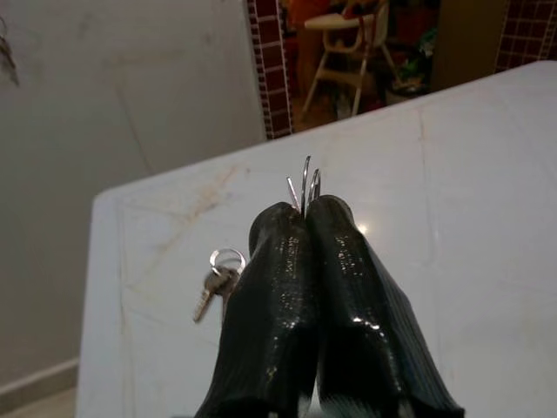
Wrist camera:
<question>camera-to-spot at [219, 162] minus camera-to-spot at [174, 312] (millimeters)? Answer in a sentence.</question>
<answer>That's about 210 millimeters.</answer>
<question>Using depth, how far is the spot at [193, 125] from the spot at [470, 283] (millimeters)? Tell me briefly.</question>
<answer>roughly 743 millimeters</answer>
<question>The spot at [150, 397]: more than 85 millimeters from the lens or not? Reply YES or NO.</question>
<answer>YES</answer>
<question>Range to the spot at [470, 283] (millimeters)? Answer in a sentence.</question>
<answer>The camera is 237 millimeters from the spot at [470, 283].</answer>
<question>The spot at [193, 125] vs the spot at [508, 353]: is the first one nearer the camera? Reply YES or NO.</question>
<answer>NO</answer>
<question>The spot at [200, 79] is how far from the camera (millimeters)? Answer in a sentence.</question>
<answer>It's 822 millimeters away.</answer>
